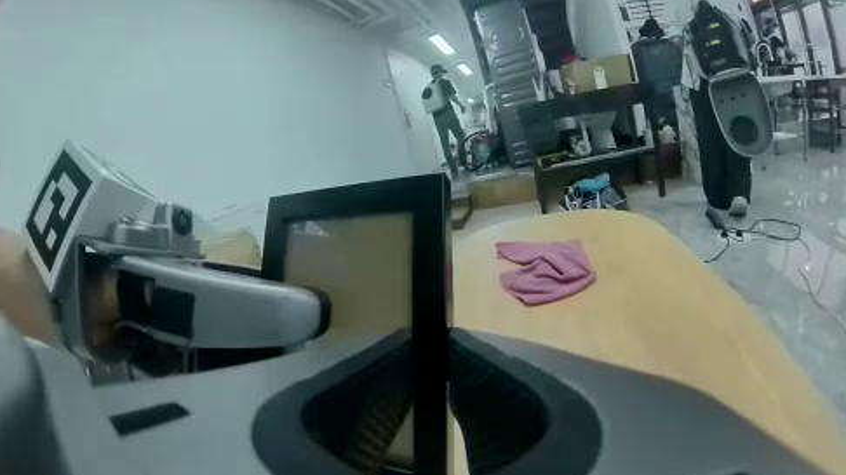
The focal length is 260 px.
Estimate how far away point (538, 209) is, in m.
2.099
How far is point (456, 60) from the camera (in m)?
5.012
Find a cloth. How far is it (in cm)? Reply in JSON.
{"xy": [547, 272], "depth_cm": 40.5}
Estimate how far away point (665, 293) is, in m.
0.282
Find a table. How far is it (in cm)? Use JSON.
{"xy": [657, 286], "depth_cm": 30.1}
